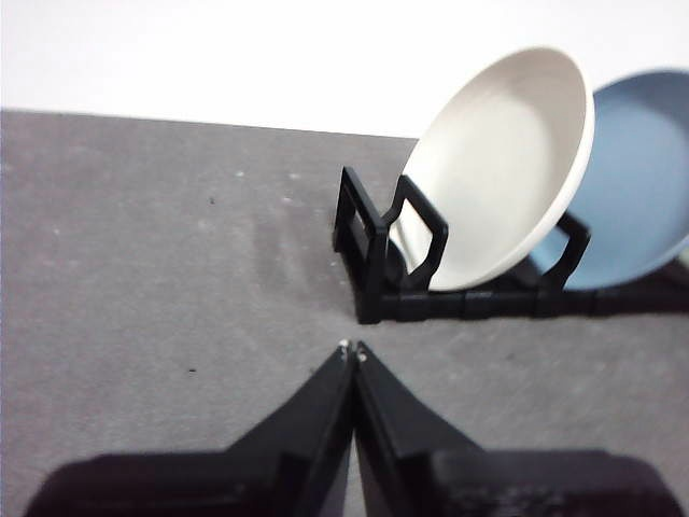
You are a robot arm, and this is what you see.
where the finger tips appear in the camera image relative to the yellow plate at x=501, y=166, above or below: Below
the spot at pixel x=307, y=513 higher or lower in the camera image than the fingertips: Lower
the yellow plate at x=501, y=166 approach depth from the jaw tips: 286 millimetres
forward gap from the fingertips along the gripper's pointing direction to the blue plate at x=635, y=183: 296 millimetres
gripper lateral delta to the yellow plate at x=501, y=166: Right: 121 millimetres
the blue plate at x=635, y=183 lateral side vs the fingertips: Right
